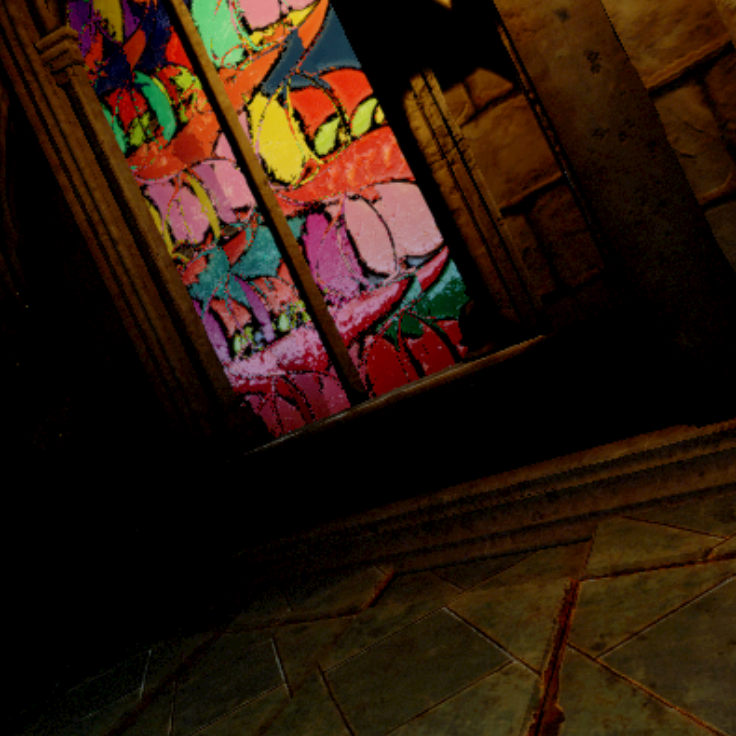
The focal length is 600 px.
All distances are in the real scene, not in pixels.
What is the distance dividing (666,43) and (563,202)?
53cm

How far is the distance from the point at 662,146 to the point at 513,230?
524mm

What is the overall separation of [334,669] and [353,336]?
5259mm

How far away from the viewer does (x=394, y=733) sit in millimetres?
1450

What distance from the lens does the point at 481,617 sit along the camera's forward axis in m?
1.84

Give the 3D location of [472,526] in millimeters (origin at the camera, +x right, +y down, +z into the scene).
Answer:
(406, 642, 2493)

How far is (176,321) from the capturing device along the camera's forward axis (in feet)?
11.3

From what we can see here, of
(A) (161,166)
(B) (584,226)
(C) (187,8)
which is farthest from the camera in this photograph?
(A) (161,166)

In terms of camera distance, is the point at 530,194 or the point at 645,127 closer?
the point at 645,127

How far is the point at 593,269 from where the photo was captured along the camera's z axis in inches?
90.5

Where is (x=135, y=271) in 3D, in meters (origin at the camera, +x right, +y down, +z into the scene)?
(-1.37, -0.57, 3.35)

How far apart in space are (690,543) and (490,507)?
0.76m

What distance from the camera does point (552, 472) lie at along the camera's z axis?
2.38 metres

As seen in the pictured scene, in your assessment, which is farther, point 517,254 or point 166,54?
point 166,54

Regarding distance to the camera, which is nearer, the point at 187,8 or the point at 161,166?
the point at 187,8

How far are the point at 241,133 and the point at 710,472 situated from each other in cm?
255

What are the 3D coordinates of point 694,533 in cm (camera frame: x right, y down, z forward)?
(92, 48, 187)

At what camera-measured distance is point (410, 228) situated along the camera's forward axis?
9728mm

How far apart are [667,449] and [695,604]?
0.72 metres

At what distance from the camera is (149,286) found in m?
3.43

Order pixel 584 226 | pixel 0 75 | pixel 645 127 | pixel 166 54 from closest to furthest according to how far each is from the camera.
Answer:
pixel 645 127 → pixel 584 226 → pixel 0 75 → pixel 166 54

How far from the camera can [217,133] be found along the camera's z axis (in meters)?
6.73

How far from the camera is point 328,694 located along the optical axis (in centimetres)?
173
